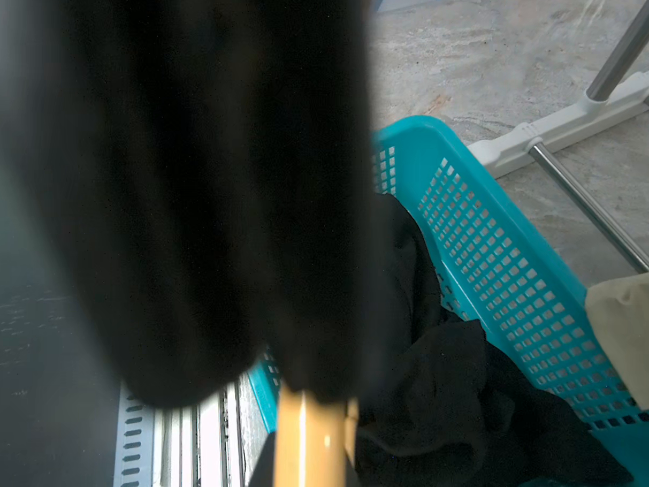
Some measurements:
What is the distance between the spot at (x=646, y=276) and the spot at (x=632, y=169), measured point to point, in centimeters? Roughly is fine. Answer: My estimate is 26 cm.
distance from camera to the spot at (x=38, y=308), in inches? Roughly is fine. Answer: Somewhere near 17 in.
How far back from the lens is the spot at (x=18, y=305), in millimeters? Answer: Roughly 434 mm from the viewpoint.
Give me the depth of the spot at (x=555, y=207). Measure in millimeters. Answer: Close to 434 mm.
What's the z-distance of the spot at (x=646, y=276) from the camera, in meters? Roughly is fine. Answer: Around 0.26 m.
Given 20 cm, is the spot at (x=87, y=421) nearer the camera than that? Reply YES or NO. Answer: NO
